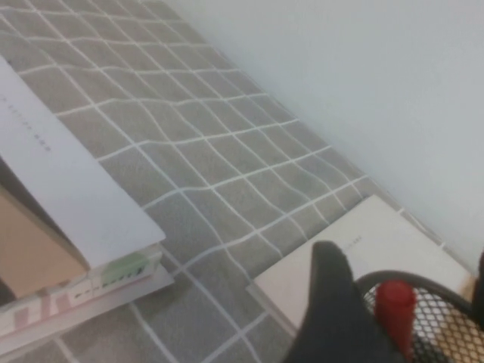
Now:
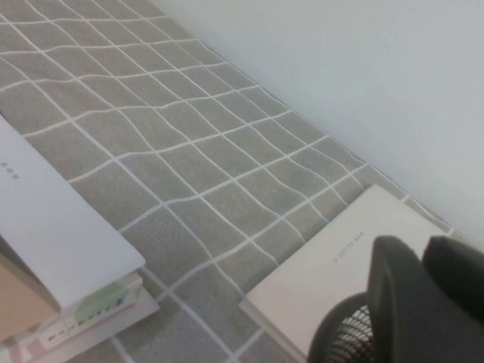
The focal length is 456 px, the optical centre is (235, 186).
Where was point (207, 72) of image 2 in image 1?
[220, 76]
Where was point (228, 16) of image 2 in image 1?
[242, 26]
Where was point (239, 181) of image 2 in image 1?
[248, 178]
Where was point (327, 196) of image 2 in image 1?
[329, 200]
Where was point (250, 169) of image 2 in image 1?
[258, 169]
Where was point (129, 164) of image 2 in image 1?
[148, 151]
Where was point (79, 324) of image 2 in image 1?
[103, 286]
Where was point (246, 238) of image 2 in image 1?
[254, 230]
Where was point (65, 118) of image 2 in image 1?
[89, 103]
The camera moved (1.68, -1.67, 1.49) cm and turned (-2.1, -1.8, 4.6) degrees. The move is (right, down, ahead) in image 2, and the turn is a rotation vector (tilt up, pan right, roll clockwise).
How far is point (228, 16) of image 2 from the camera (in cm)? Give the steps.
Same point in image 1: (242, 26)
Lens distortion: small
With the camera's turn undone = (242, 26) rotated by (2.1, 1.8, -4.6) degrees = (243, 6)
Parallax in x = 243 - 228 = 15 px
Pixels from centre = 243 - 235 = 8 px
Depth = (focal length * move right - pixels from centre * move ahead) / parallax = (456 * 1.68 - 8 * 1.49) / 15 = (766.08 - 11.92) / 15 = 754.16 / 15 = 50.3 cm
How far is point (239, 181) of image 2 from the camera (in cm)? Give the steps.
Same point in image 1: (248, 178)
Lens distortion: small
With the camera's turn undone = (248, 178) rotated by (2.1, 1.8, -4.6) degrees = (261, 160)
Parallax in x = 261 - 239 = 22 px
Pixels from centre = 261 - 235 = 26 px
Depth = (focal length * move right - pixels from centre * move ahead) / parallax = (456 * 1.68 - 26 * 1.49) / 22 = (766.08 - 38.74) / 22 = 727.34 / 22 = 33.1 cm
